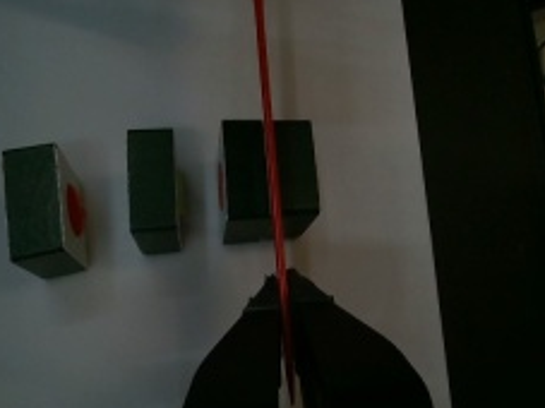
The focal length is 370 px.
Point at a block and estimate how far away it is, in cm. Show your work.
Pixel: (44, 200)
Edge pixels: (8, 214), (83, 208)
Size in pixels = sqrt((83 - 8)^2 + (214 - 208)^2) = 75 px
Physical size: about 3.0 cm
Distance from the camera = focal length * physical size / size in pixels = 370 * 3.0 / 75 = 14.8 cm
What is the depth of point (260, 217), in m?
0.150
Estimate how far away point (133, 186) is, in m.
0.145
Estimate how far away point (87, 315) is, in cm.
16.7
